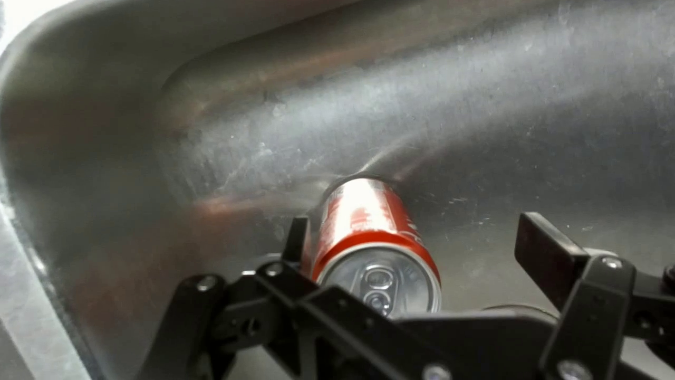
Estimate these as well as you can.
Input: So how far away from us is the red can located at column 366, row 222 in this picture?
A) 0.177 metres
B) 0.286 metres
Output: A
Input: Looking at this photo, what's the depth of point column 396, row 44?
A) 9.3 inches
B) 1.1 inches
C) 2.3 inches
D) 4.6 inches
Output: A
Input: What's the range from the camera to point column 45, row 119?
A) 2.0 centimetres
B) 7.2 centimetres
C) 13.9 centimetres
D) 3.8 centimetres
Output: C
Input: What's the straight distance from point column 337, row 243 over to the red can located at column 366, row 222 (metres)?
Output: 0.018 metres
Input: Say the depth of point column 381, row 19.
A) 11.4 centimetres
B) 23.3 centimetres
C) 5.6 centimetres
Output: B
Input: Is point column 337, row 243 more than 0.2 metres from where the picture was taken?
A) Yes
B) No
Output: B
